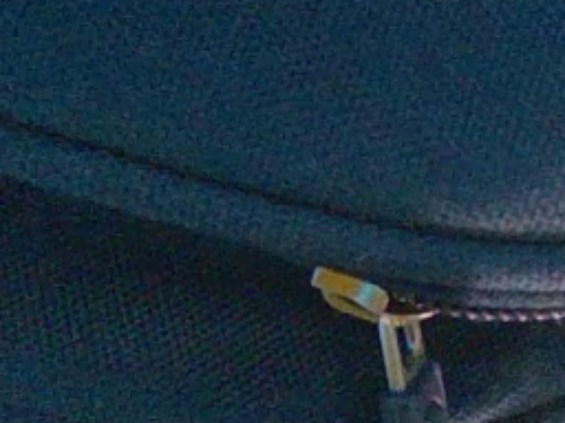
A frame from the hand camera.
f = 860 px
The point at [23, 146] is how far from the camera? (in centimeters) Answer in JSON.
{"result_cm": 7.6}
The point at [96, 3] is how far from the camera? (in centimeters) Answer in JSON.
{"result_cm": 7.4}
Check: the point at [93, 89] nearer than 5.7 centimeters to camera? Answer in JSON.
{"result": false}
